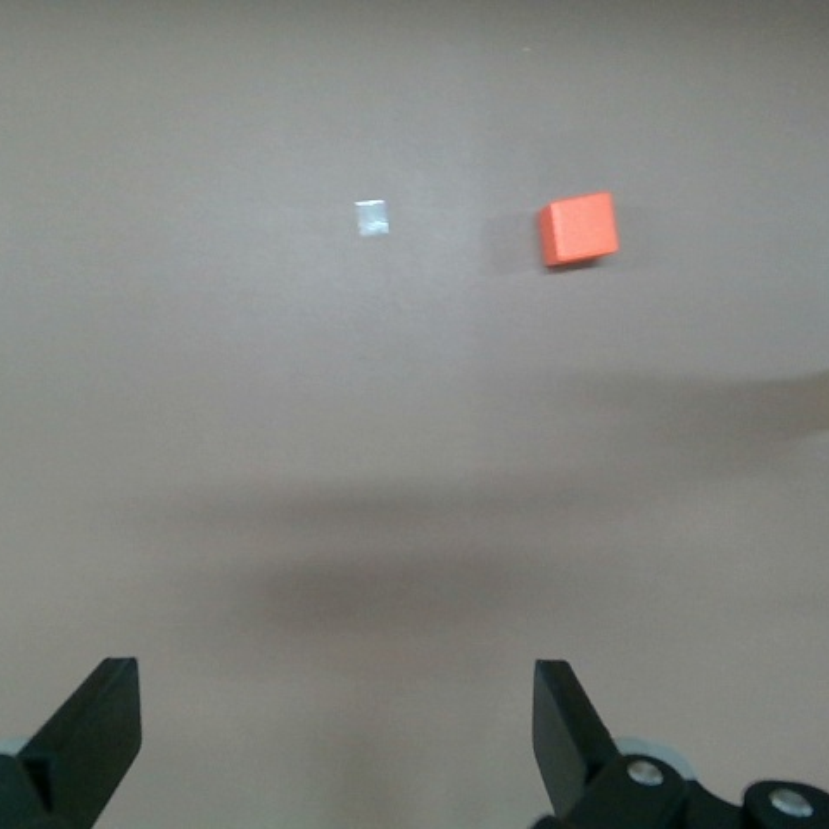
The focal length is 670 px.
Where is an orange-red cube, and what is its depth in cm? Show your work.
Pixel: (575, 225)
Edge pixels: (573, 198), (582, 259)
Span in the image = √((582 - 573)² + (259 - 198)²) = 62 px
True span ≈ 5.0 cm
Distance = focal length × true span / span in the image = 670 × 5.0 / 62 = 54.0 cm
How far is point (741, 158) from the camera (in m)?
0.589
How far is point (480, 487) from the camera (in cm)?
62.7
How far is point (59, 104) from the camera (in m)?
0.581
